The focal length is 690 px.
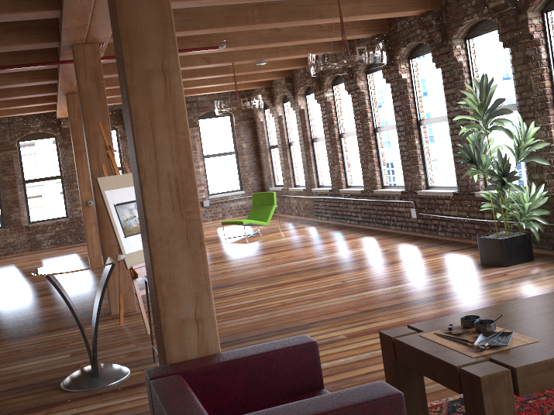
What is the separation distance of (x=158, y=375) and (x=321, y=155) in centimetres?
1117

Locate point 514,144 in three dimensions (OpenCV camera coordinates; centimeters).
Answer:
(251, -67, 734)

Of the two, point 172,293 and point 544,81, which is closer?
point 172,293

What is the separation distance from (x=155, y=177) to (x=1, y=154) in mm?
13761

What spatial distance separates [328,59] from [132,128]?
3.73 meters

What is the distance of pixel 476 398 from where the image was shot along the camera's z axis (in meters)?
2.91

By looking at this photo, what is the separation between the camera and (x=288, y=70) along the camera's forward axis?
1448cm

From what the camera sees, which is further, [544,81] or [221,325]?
[544,81]

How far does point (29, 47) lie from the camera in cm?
750

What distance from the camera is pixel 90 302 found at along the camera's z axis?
8782 mm

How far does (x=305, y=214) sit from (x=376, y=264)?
659cm

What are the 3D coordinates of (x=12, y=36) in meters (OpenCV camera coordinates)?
(-2.89, -1.87, 7.30)

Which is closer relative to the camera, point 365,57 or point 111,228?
point 365,57

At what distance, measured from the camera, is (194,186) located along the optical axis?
3.53 metres

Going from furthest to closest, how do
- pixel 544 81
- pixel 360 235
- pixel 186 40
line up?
pixel 360 235
pixel 186 40
pixel 544 81

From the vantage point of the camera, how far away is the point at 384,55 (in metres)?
6.93

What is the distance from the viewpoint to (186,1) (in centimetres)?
646

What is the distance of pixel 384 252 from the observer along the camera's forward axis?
9.56 metres

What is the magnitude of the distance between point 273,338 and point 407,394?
2426mm

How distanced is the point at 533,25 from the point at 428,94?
2633 mm

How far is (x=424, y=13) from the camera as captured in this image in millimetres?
9009

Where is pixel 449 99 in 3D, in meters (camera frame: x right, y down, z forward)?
(2.31, -1.45, 9.21)

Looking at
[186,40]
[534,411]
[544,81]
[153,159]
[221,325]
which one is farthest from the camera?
[186,40]
